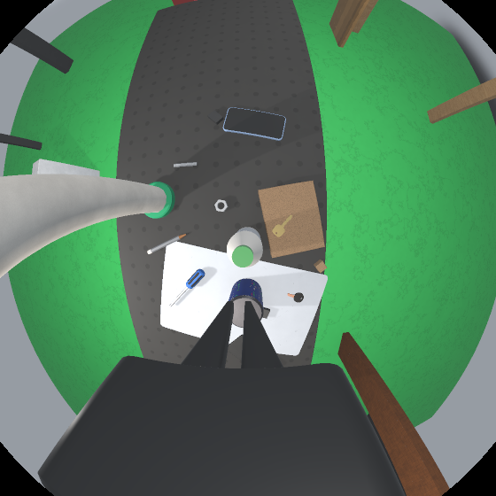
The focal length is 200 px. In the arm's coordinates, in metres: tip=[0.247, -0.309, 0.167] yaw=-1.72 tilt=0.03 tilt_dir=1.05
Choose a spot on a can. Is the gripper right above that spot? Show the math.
Can: pixel (243, 294)
Going straight down, the gripper lands at: (246, 264)
Offset right in the picture ≈ -0.010 m
Offset up in the picture ≈ -0.073 m
Picture right, in the arm's axes = (cos(yaw), sin(yaw)) = (cos(-1.72), sin(-1.72)) = (-0.149, -0.989)
Picture up, in the arm's axes = (-sin(yaw), cos(yaw)) = (0.989, -0.149)
Move = offset right * picture right + offset up * picture up = -0.010 * (-0.149, -0.989) + (-0.073) * (0.989, -0.149) = (-0.071, 0.021) m
New position = tip + move = (0.247, -0.309) + (-0.071, 0.021) = (0.176, -0.288) m
Length of the move = sqrt((-0.071)^2 + 0.021^2) = 0.074 m
Lined up (within 0.02 m)? 0.074 >= 0.02, so no
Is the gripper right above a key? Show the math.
Key: pixel (280, 228)
Going straight down, the gripper lands at: (246, 264)
Offset right in the picture ≈ 0.066 m
Offset up in the picture ≈ 0.048 m
Picture right, in the arm's axes = (cos(yaw), sin(yaw)) = (cos(-1.72), sin(-1.72)) = (-0.149, -0.989)
Picture up, in the arm's axes = (-sin(yaw), cos(yaw)) = (0.989, -0.149)
Move = offset right * picture right + offset up * picture up = 0.066 * (-0.149, -0.989) + 0.048 * (0.989, -0.149) = (0.038, -0.072) m
New position = tip + move = (0.247, -0.309) + (0.038, -0.072) = (0.285, -0.381) m
Length of the move = sqrt(0.038^2 + (-0.072)^2) = 0.081 m
Lined up (within 0.02 m)? 0.081 >= 0.02, so no
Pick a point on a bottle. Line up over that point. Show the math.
Bottle: pixel (244, 251)
Going straight down, the gripper lands at: (246, 264)
Offset right in the picture ≈ -0.001 m
Offset up in the picture ≈ 0.025 m
Picture right, in the arm's axes = (cos(yaw), sin(yaw)) = (cos(-1.72), sin(-1.72)) = (-0.149, -0.989)
Picture up, in the arm's axes = (-sin(yaw), cos(yaw)) = (0.989, -0.149)
Move = offset right * picture right + offset up * picture up = -0.001 * (-0.149, -0.989) + 0.025 * (0.989, -0.149) = (0.025, -0.003) m
New position = tip + move = (0.247, -0.309) + (0.025, -0.003) = (0.272, -0.312) m
Length of the move = sqrt(0.025^2 + (-0.003)^2) = 0.025 m
Lined up already (within 0.02 m)? 0.025 >= 0.02, so no
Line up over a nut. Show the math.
Nut: pixel (217, 205)
Going straight down, the gripper lands at: (246, 264)
Offset right in the picture ≈ -0.070 m
Offset up in the picture ≈ 0.098 m
Picture right, in the arm's axes = (cos(yaw), sin(yaw)) = (cos(-1.72), sin(-1.72)) = (-0.149, -0.989)
Picture up, in the arm's axes = (-sin(yaw), cos(yaw)) = (0.989, -0.149)
Move = offset right * picture right + offset up * picture up = -0.070 * (-0.149, -0.989) + 0.098 * (0.989, -0.149) = (0.107, 0.055) m
New position = tip + move = (0.247, -0.309) + (0.107, 0.055) = (0.354, -0.254) m
Length of the move = sqrt(0.107^2 + 0.055^2) = 0.120 m
Lined up already (within 0.02 m)? 0.120 >= 0.02, so no
